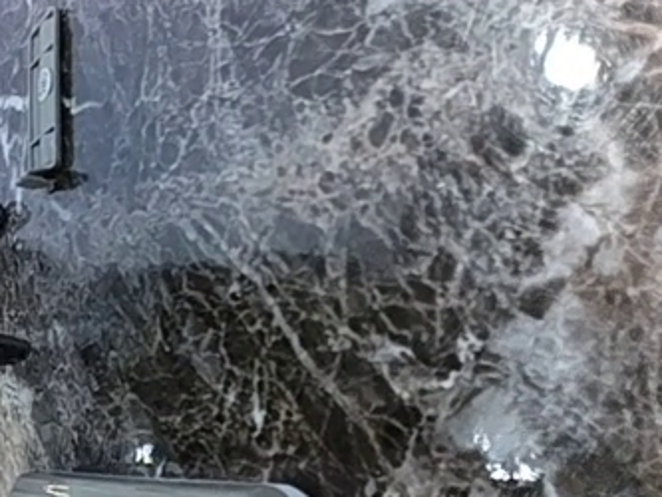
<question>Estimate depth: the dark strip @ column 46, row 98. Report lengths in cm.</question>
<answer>Somewhere near 20.2 cm.</answer>
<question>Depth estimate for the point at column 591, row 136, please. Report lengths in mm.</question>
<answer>81 mm.</answer>
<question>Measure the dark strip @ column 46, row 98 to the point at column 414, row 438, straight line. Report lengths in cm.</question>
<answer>They're about 16.5 cm apart.</answer>
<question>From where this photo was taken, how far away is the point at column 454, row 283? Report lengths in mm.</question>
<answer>Roughly 95 mm.</answer>
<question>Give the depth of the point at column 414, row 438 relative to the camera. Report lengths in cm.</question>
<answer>It's 9.9 cm away.</answer>
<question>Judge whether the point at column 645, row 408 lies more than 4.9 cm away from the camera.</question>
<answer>yes</answer>
